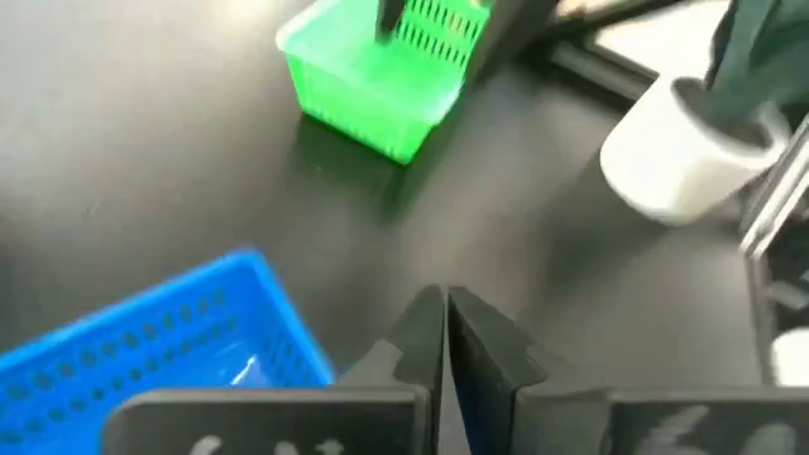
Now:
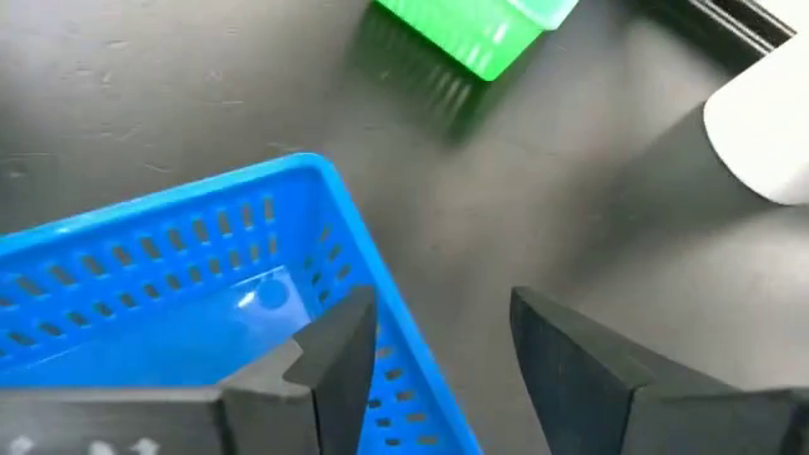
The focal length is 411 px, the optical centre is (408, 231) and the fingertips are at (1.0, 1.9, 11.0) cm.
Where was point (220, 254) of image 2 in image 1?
[187, 336]
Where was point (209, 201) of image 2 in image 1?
[169, 299]
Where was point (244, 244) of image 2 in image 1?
[205, 326]
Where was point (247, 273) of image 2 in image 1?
[213, 347]
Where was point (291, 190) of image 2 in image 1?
[232, 282]
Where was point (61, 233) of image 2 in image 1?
[59, 340]
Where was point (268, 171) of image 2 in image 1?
[210, 271]
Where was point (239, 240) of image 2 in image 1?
[200, 324]
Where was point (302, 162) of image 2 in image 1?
[236, 261]
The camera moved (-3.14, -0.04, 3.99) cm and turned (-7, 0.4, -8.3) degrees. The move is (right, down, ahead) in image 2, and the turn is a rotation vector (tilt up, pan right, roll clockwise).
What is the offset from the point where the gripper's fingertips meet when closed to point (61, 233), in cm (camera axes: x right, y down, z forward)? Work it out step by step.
Match in image 1: (59, 340)
Lens distortion: small
Corrected for the turn = (59, 340) rotated by (7, -0.4, 8.3) degrees = (52, 238)
Shift in x = 52 - 61 = -9 px, too small to triangulate
Estimated depth ≈ 9.5 cm
Right of the camera ≈ -8.2 cm
Down from the camera ≈ 0.0 cm
Offset = (right, down, depth) - fingertips = (-8.2, 0.0, 9.5) - (1.0, 1.9, 11.0) = (-9.2, -1.9, -1.5) cm
Is that point where the fingertips would close? no
